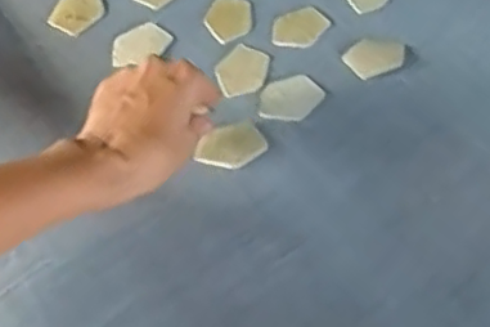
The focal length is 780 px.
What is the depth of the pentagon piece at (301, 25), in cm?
66.9
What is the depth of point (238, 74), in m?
0.631
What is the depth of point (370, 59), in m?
0.649
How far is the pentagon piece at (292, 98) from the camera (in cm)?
61.5
